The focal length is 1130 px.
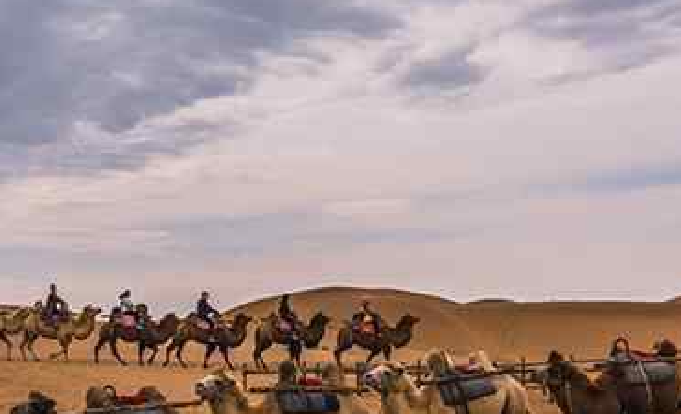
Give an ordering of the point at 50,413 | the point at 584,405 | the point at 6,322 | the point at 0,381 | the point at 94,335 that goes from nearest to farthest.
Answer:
the point at 50,413 → the point at 584,405 → the point at 0,381 → the point at 6,322 → the point at 94,335

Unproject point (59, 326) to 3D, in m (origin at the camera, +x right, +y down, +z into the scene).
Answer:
(-8.94, 3.82, 35.68)

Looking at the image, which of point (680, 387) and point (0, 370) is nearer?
point (680, 387)

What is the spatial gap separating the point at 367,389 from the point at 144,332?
20671mm

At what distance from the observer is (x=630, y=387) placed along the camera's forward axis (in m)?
17.1

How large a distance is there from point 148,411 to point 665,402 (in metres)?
8.04

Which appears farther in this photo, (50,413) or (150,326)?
(150,326)

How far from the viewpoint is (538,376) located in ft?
60.1

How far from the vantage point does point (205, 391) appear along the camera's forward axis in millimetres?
14214

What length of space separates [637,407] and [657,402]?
0.47 metres

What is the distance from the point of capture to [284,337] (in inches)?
1322

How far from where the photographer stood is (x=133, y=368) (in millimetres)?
33536

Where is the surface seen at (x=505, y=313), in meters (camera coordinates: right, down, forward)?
(9.99, 6.49, 69.33)

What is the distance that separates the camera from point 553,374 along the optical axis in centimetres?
1681

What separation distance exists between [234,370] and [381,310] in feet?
128

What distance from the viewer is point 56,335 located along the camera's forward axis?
35.5 meters

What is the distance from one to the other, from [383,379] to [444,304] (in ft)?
208

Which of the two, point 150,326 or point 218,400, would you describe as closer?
point 218,400

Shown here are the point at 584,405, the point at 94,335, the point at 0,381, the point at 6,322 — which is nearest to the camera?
the point at 584,405

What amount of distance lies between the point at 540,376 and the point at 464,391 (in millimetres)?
1959

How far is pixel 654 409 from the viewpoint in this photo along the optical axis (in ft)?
57.1

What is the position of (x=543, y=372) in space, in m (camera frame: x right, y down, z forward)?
(3.09, 2.52, 17.38)

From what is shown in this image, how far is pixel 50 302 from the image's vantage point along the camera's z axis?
3581cm
